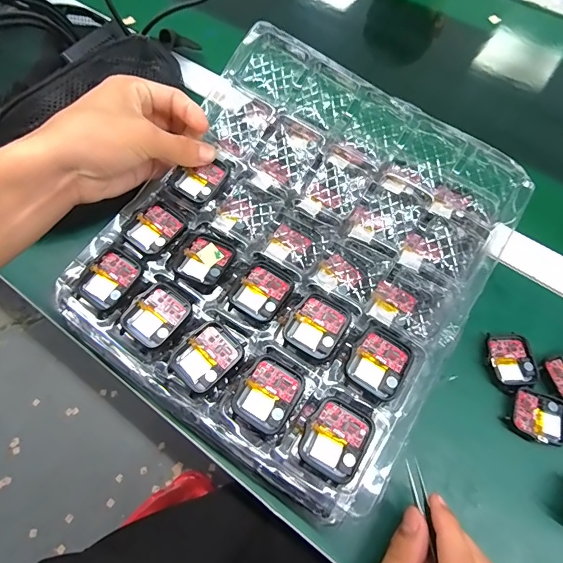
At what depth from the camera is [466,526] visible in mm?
278

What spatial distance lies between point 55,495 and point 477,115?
115.6 cm

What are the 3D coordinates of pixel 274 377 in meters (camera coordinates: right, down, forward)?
(-0.005, 0.063, 0.250)

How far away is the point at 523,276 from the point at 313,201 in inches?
8.69

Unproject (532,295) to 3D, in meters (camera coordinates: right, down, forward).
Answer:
(0.236, 0.013, 0.361)

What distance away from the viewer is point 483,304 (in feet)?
1.165

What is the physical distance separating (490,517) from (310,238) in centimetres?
24.6

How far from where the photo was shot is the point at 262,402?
24.7 cm

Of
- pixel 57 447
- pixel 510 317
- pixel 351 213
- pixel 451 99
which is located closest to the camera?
pixel 351 213

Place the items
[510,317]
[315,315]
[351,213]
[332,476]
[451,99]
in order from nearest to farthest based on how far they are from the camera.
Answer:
[332,476]
[315,315]
[351,213]
[510,317]
[451,99]

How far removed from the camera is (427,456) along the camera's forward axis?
0.302 metres

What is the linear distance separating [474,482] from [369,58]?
1.133 metres

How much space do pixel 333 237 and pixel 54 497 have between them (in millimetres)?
974

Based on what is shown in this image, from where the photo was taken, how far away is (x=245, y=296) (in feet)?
0.912

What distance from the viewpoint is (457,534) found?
0.753 ft

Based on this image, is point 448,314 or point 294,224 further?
point 294,224

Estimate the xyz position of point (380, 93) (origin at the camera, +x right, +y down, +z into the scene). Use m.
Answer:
(0.083, -0.158, 0.324)

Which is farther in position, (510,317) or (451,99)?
(451,99)

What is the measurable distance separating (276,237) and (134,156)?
12.1 cm

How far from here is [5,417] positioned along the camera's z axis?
0.957 m

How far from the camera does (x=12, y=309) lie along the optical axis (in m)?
1.063

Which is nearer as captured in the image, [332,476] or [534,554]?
[332,476]

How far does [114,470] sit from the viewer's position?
0.916m
